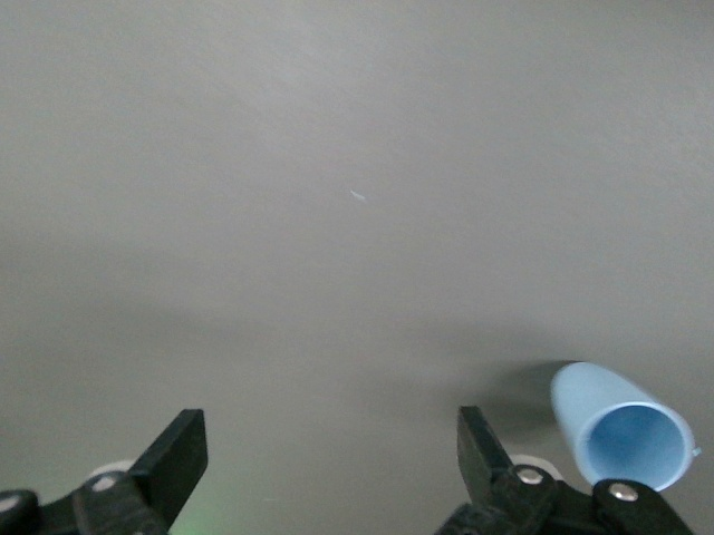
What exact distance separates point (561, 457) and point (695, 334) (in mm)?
173

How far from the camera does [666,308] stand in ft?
1.305

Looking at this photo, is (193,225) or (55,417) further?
(55,417)

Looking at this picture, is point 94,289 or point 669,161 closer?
point 669,161

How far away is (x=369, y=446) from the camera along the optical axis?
1.502ft

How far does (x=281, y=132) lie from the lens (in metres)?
0.405

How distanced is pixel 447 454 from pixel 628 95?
14.90 inches

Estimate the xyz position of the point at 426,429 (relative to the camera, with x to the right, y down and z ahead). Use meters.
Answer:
(0.069, 0.163, 0.447)

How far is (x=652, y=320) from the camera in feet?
1.318

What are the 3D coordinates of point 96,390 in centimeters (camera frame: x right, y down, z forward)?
(-29.7, 13.3, 48.2)

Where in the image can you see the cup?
[619,429]

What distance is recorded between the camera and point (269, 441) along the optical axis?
1.543 feet

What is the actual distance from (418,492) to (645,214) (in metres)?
0.355

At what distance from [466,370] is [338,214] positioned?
0.655 ft

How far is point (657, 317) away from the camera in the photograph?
0.400 m

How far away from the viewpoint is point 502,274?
0.409 metres

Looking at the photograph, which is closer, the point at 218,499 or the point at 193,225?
the point at 193,225

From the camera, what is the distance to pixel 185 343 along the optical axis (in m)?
0.458
